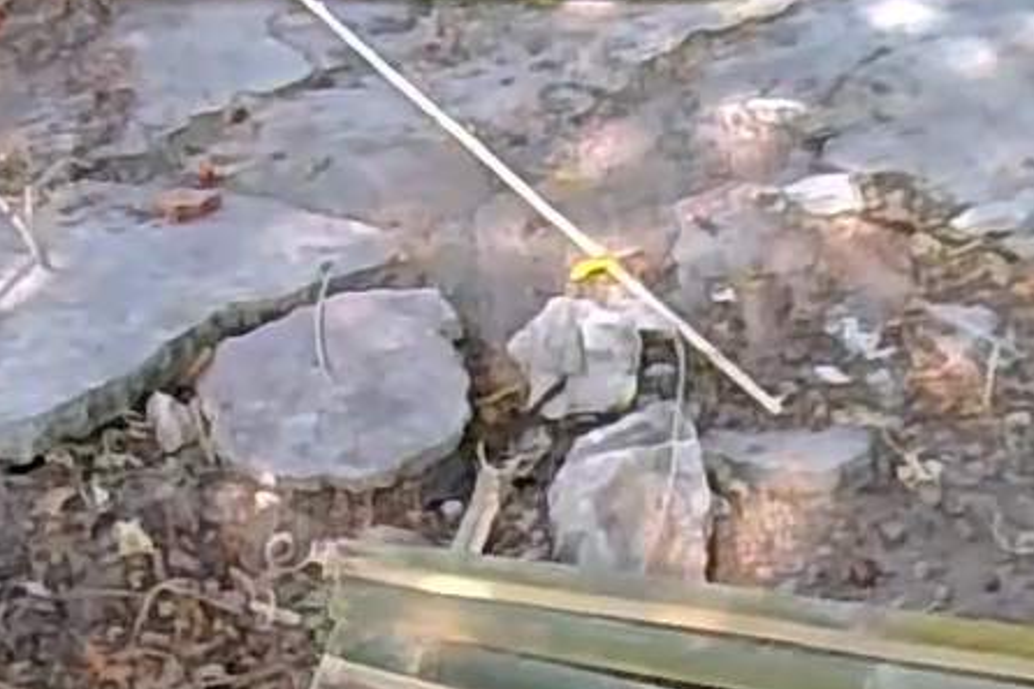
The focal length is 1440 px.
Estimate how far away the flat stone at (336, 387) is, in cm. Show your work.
Edge pixels: (196, 389), (469, 389)
Real size ≈ 20.1 cm
Apparent size = 469 − 196 = 273 px
Distance = focal length × real size ÷ apparent size = 1440 × 20.1 ÷ 273 = 106.0 cm
